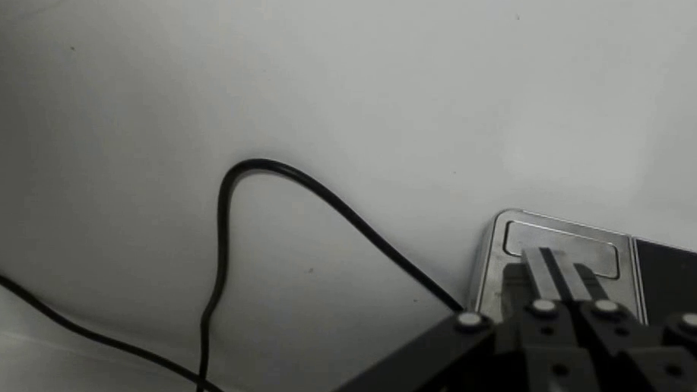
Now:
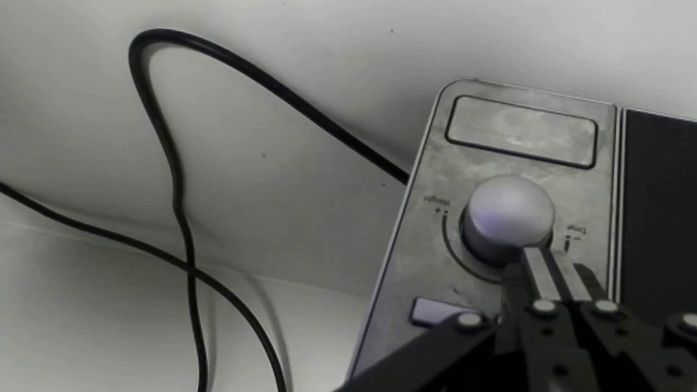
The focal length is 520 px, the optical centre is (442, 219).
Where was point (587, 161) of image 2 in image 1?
[613, 273]
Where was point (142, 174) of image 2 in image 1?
[182, 284]
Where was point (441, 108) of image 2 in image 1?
[498, 229]
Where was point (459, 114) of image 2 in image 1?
[512, 234]
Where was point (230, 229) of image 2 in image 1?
[250, 343]
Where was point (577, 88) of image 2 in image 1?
[594, 222]
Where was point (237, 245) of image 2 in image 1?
[251, 361]
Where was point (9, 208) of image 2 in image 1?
[18, 317]
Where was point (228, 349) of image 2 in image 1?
out of view
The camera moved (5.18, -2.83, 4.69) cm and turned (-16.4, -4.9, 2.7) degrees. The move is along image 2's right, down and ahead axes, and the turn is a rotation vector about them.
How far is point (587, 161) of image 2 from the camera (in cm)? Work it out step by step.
Same point in image 1: (613, 273)
Lens distortion: small
With the camera's turn undone = (613, 273) rotated by (16.4, 4.9, -2.7) degrees = (666, 112)
Disparity in x = 666 - 587 = 79 px
Pixels from centre = 666 - 442 = 224 px
Depth = (focal length × move right - pixels from centre × move ahead) / disparity = (520 × 5.18 - 224 × 4.69) / 79 = (2693.6 - 1050.56) / 79 = 1643.04 / 79 = 20.8 cm
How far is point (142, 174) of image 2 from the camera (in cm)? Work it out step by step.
Same point in image 1: (182, 284)
Lens distortion: small
With the camera's turn undone = (182, 284) rotated by (16.4, 4.9, -2.7) degrees = (235, 145)
Disparity in x = 235 - 142 = 93 px
Pixels from centre = 235 - 442 = -207 px
Depth = (focal length × move right - pixels from centre × move ahead) / disparity = (520 × 5.18 - (-207) × 4.69) / 93 = (2693.6 - (-970.83)) / 93 = 3664.43 / 93 = 39.4 cm
